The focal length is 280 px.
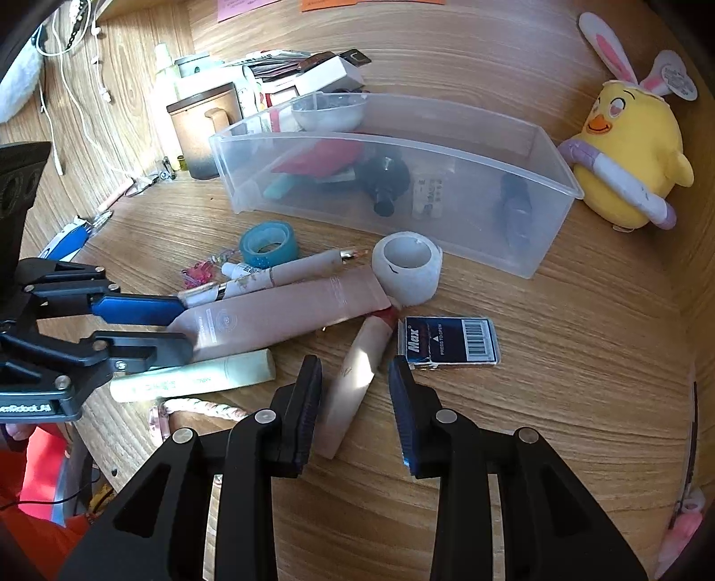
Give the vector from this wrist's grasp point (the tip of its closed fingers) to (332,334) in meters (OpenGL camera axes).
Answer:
(-0.012, 0.017, -0.016)

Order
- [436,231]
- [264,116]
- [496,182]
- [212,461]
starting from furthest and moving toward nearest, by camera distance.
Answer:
[264,116] > [436,231] > [496,182] > [212,461]

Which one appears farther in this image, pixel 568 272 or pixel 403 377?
pixel 568 272

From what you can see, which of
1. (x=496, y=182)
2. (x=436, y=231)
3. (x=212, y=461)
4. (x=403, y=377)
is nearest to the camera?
(x=212, y=461)

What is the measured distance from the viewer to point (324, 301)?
136 mm

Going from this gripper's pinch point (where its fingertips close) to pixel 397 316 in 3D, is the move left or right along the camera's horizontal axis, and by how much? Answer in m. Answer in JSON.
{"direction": "right", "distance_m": 0.023}

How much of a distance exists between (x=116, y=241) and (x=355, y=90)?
0.368 meters

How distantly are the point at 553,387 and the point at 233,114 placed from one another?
0.387 m

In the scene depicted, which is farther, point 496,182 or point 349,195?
point 349,195

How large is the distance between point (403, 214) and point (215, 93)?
0.256 m

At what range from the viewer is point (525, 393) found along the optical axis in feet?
0.373

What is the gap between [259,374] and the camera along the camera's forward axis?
0.118m

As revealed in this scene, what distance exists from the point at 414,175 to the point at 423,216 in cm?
2.9

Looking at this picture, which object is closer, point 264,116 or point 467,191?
point 467,191

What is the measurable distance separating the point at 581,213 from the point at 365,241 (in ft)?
0.804

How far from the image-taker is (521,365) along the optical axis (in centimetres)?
12.3

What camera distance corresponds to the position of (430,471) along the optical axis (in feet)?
0.212

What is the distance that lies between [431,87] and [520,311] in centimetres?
33.0

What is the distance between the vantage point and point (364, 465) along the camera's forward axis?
0.102 metres

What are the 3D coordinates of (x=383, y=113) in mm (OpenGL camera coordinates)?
(33, 197, -249)

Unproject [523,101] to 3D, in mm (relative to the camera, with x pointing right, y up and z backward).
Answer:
(227, 259, -245)

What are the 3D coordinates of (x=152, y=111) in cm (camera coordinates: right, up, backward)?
(-35.9, 33.1, -31.2)

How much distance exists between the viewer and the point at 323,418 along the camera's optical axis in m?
0.109

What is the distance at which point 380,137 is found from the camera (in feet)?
0.438

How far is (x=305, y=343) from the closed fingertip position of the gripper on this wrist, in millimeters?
31

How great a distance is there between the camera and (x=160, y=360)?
4.28 inches

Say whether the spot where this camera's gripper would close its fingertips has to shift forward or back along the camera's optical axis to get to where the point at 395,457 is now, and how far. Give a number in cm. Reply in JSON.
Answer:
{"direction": "back", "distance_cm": 2.6}
